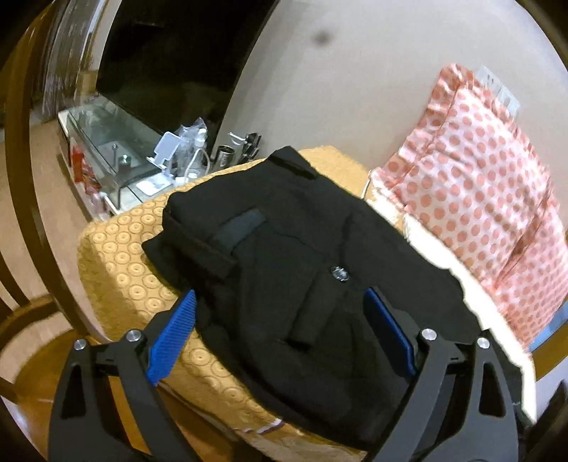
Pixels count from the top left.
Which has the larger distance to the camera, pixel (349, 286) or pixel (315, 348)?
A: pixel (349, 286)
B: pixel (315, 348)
A
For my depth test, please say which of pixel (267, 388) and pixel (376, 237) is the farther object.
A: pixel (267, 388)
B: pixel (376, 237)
B
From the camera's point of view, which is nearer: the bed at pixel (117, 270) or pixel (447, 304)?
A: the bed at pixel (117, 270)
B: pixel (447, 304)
A
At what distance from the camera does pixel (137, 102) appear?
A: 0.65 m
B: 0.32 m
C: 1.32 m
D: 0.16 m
A
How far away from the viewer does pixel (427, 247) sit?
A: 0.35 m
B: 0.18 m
A
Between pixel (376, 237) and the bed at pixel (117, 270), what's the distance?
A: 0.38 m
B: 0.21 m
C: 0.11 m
B
